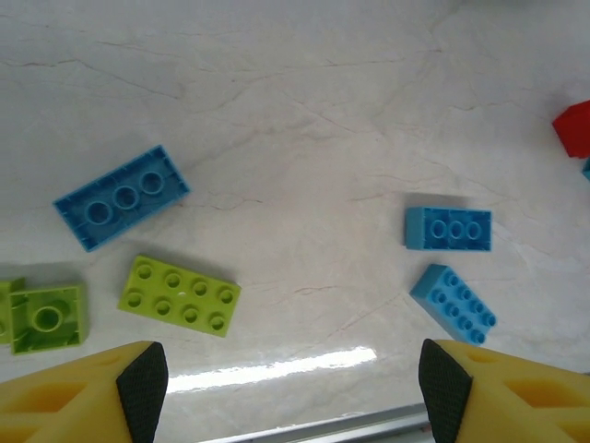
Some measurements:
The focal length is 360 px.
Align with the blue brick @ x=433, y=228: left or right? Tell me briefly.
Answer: Right.
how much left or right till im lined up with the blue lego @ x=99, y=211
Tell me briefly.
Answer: Maybe 4.1 inches left.
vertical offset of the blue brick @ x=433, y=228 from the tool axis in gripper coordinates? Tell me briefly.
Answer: Move the gripper 1.9 inches down.
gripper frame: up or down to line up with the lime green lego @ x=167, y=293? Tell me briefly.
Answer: Move the gripper down.
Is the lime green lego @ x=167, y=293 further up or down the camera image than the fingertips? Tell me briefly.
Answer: The lime green lego @ x=167, y=293 is further up in the camera image.
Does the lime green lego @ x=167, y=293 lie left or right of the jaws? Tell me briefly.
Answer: From what I can see, left.
